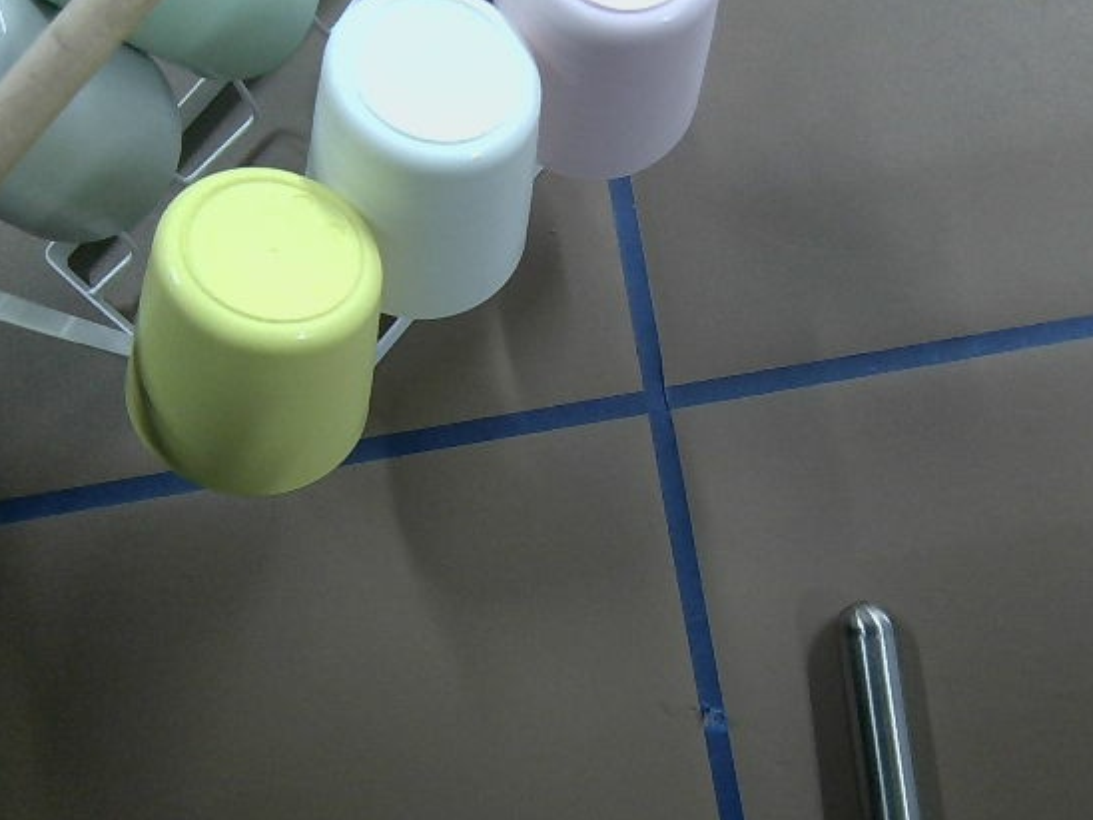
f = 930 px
The cup seen at x=256, y=328 less wide than 0.1 meters? Write 1 for yes and 0 for no.
1

